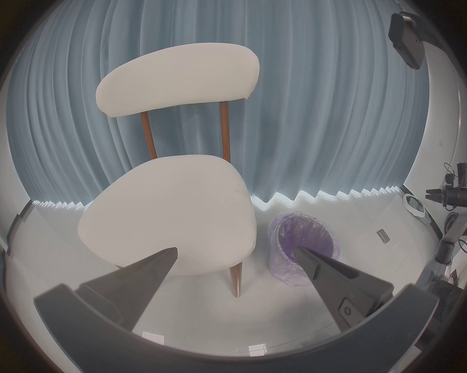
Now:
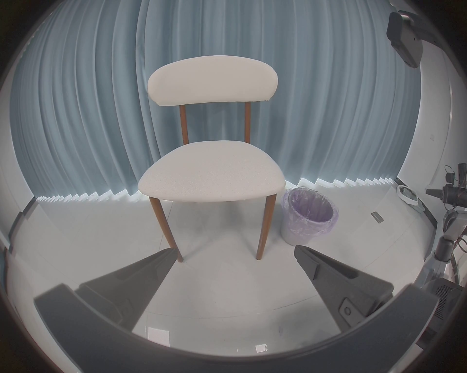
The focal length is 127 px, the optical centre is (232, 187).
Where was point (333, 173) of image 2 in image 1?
[337, 184]
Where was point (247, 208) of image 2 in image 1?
hidden
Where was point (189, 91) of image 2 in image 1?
[141, 95]
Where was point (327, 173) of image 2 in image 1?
[330, 184]
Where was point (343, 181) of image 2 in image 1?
[348, 192]
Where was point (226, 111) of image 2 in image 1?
[201, 115]
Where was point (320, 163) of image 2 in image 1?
[322, 174]
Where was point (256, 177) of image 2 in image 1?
[203, 236]
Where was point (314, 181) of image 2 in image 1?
[314, 195]
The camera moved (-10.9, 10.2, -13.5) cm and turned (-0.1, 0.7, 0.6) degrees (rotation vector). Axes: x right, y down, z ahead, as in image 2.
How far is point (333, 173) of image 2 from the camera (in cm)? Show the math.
Same point in image 1: (337, 184)
Lens distortion: too large to triangulate
Depth: about 98.3 cm
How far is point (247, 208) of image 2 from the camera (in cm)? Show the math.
Same point in image 1: hidden, so can't triangulate
Depth: about 87.8 cm
